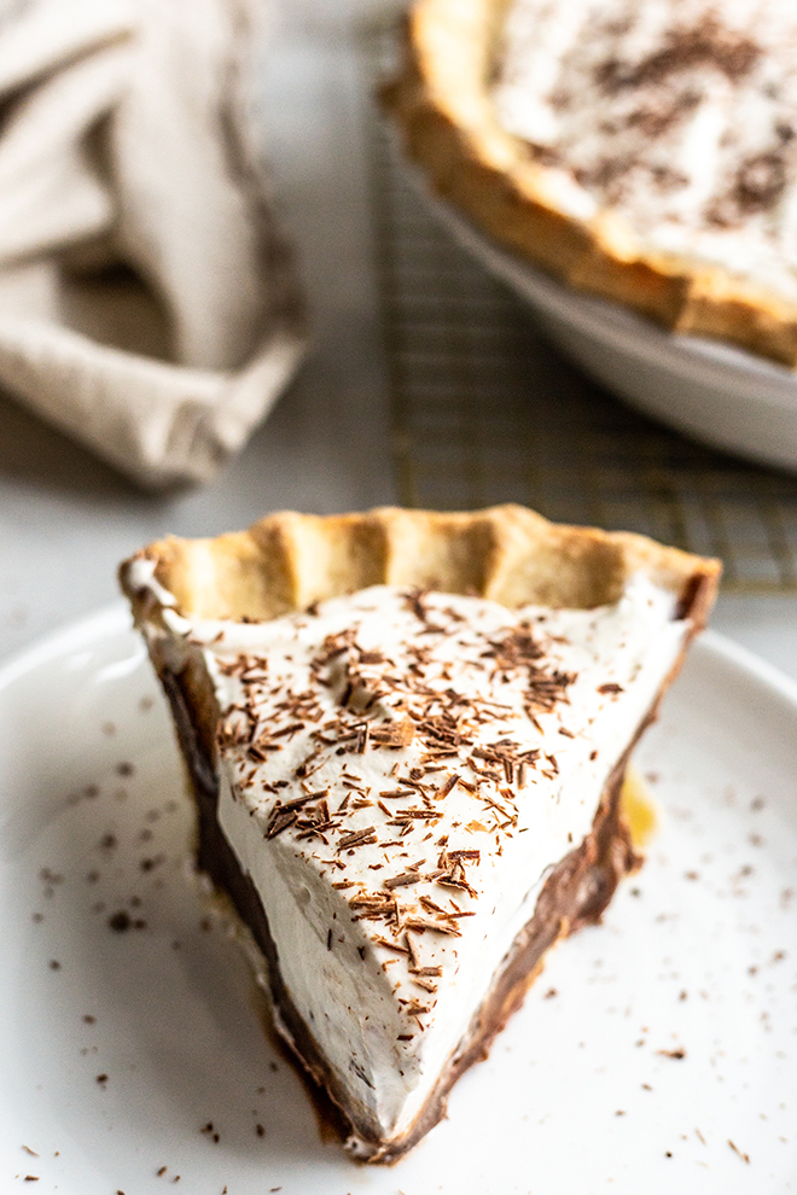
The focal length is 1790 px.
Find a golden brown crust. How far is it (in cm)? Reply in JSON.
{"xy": [416, 558], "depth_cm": 30.5}
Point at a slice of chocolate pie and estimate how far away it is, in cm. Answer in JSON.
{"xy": [411, 768], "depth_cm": 26.5}
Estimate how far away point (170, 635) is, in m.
0.290
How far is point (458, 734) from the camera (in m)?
0.270
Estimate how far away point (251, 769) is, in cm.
27.1
